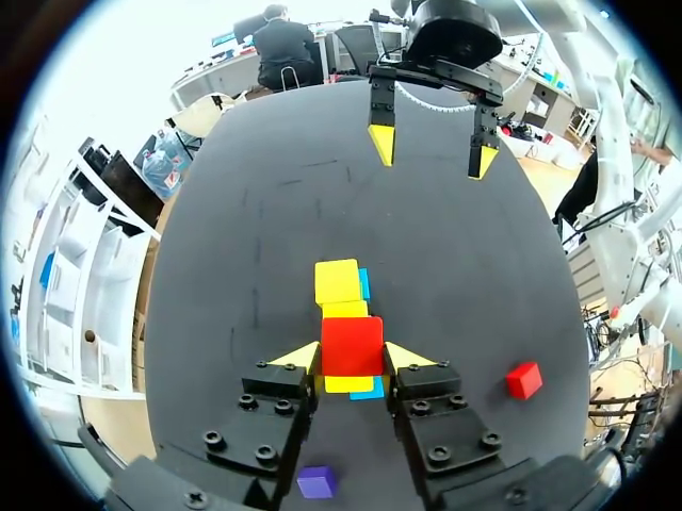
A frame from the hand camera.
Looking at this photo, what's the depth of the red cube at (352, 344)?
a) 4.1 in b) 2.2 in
a)
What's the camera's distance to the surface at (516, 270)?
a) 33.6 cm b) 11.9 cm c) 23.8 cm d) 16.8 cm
c)
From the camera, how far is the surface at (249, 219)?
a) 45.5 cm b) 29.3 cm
b)
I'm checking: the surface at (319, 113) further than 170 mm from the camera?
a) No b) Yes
b)
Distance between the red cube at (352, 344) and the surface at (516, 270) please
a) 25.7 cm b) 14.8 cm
a)
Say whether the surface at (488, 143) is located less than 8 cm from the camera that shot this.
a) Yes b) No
b)
